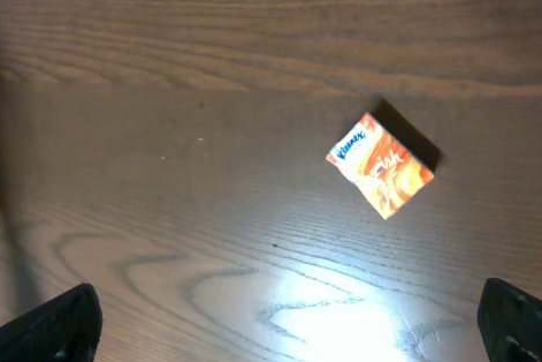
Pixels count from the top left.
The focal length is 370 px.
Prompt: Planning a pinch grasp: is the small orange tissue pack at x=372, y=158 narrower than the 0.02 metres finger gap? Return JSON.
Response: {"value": false}

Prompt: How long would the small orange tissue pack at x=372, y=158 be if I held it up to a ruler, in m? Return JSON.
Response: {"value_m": 0.070}

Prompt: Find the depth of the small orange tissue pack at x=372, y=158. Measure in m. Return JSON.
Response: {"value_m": 0.295}

